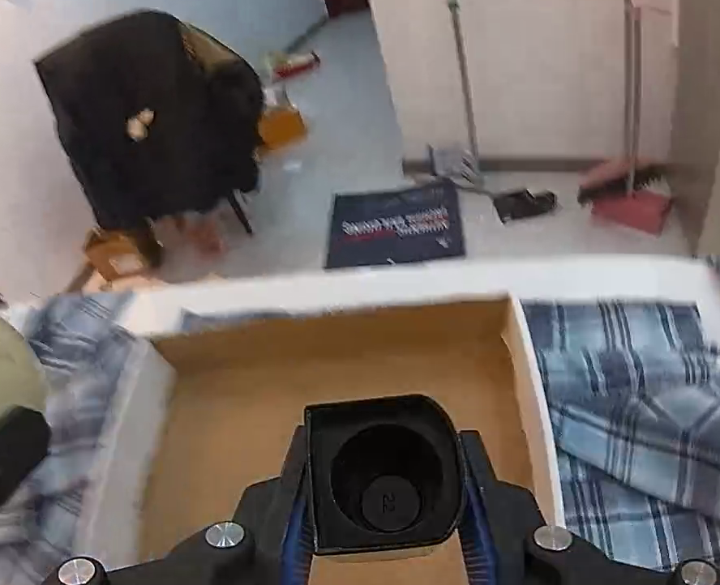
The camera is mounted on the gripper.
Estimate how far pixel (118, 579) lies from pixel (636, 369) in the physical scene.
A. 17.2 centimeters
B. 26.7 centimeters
B
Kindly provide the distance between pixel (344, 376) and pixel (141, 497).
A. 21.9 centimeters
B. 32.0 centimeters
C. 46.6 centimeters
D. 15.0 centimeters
D
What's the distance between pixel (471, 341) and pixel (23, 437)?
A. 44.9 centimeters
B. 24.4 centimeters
B
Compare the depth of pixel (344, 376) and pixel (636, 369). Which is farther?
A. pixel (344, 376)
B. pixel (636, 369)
A
